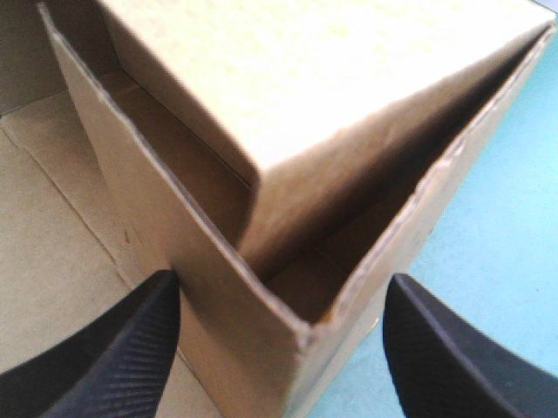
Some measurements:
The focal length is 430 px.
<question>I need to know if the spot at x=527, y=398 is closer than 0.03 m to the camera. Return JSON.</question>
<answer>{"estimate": false}</answer>
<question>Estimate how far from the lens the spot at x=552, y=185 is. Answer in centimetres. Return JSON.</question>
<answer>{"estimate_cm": 31.5}</answer>
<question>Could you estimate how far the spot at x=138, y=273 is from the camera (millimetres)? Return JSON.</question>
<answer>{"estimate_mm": 250}</answer>
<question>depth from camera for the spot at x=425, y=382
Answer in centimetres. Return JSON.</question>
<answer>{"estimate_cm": 9.3}</answer>
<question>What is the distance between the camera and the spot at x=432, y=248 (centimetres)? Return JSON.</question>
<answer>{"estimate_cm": 27.6}</answer>
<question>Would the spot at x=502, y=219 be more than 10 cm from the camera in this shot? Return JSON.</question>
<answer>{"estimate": true}</answer>
